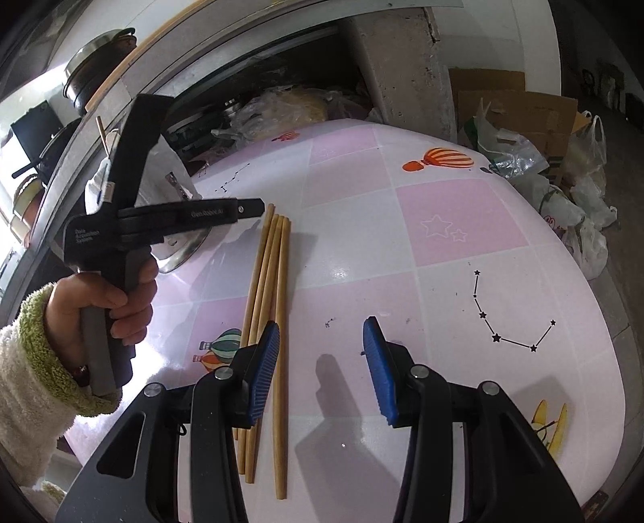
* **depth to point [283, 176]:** 32.5 centimeters
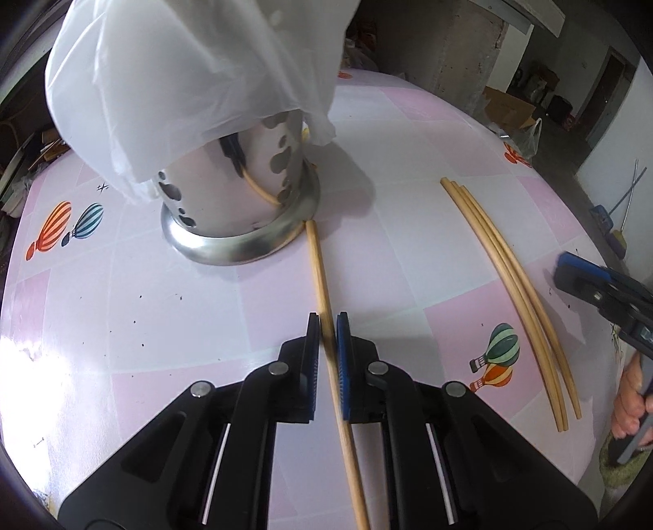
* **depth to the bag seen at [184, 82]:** 4.8 centimeters
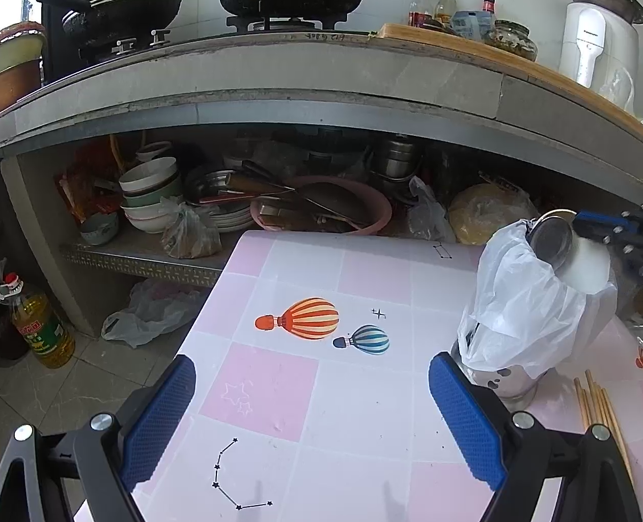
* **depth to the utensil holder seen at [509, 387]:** 25.5 centimeters
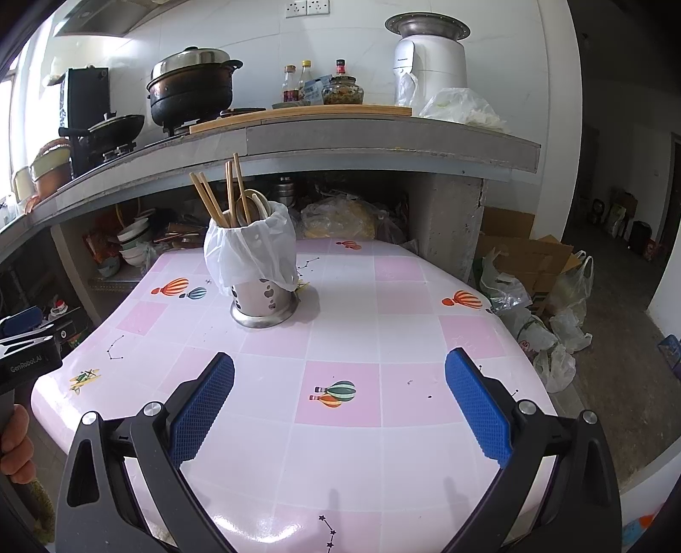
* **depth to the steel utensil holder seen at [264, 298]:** 38.4 centimeters
